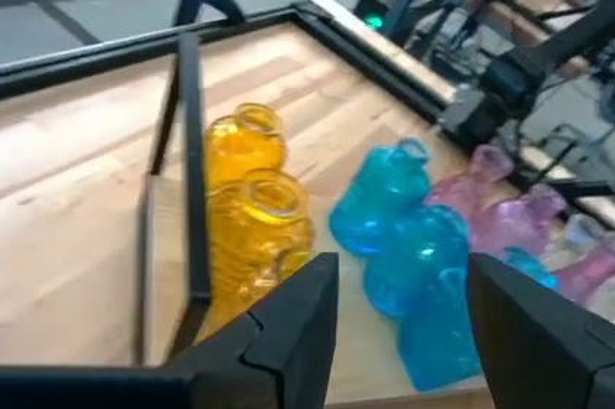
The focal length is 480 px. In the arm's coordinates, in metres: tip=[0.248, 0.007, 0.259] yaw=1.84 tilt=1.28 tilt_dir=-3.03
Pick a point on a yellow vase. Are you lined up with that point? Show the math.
Yellow vase: pixel (242, 141)
Going straight down, the gripper lands: below the image
Error right in the image ≈ -0.040 m
Error up in the image ≈ 0.214 m
Image right, in the arm's axes = (cos(yaw), sin(yaw)) = (cos(1.84), sin(1.84)) = (-0.266, 0.964)
Image up, in the arm's axes = (-sin(yaw), cos(yaw)) = (-0.964, -0.266)
Move = error right × image right + error up × image up = -0.040 × (-0.266, 0.964) + 0.214 × (-0.964, -0.266) = (-0.196, -0.095) m
New position = tip + move = (0.248, 0.007) + (-0.196, -0.095) = (0.052, -0.088) m
Distance to move = √((-0.196)² + (-0.095)²) = 0.218 m
Lined up (within 0.02 m)? 0.218 ≥ 0.02, so no
